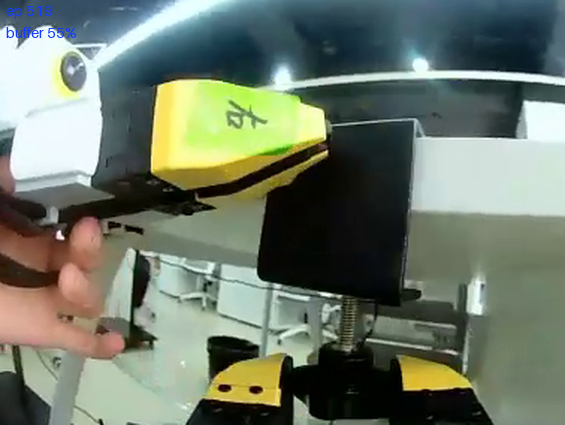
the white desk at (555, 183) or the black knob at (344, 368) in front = white desk
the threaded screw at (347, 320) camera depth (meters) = 0.097
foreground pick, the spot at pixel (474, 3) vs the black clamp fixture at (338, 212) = black clamp fixture at (338, 212)
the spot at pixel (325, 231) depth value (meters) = 0.093
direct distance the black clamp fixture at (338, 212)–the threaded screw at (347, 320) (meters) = 0.037
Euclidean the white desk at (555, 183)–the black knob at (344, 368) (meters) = 0.087
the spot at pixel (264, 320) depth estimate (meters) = 1.179
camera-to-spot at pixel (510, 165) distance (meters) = 0.071
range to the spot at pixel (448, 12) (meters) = 1.992
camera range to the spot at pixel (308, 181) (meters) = 0.099
